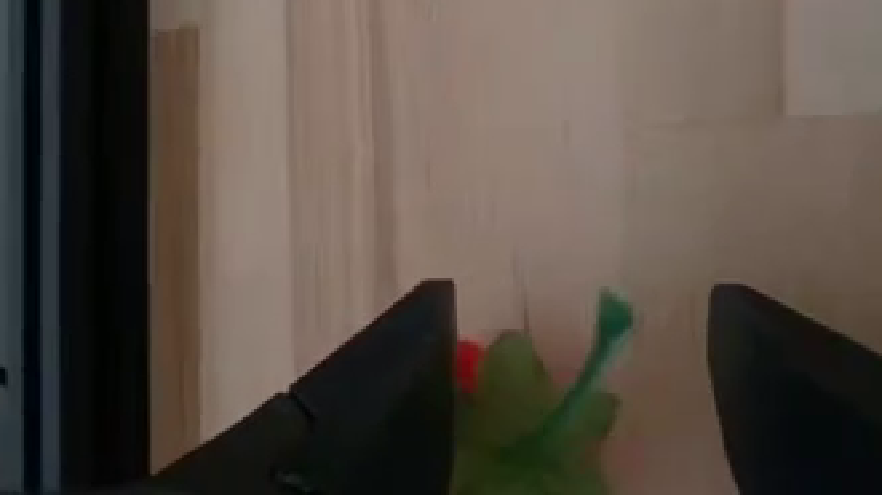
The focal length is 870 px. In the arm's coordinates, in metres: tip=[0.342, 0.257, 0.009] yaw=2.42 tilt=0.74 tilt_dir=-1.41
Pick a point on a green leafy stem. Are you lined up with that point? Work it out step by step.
Green leafy stem: at (519, 488)
Spot straight below the gripper: (643, 319)
Gap right in the picture: about -0.005 m
Gap up in the picture: about -0.019 m
Picture right, in the arm's axes = (cos(yaw), sin(yaw)) = (cos(2.42), sin(2.42)) = (-0.751, 0.661)
Picture up, in the arm's axes = (-sin(yaw), cos(yaw)) = (-0.661, -0.751)
Move = gap right * picture right + gap up * picture up = -0.005 * (-0.751, 0.661) + (-0.019) * (-0.661, -0.751) = (0.016, 0.011) m
New position = tip + move = (0.342, 0.257) + (0.016, 0.011) = (0.358, 0.268) m
Length of the move = sqrt(0.016^2 + 0.011^2) = 0.019 m
Lined up (within 0.02 m)? 0.019 < 0.02, so yes
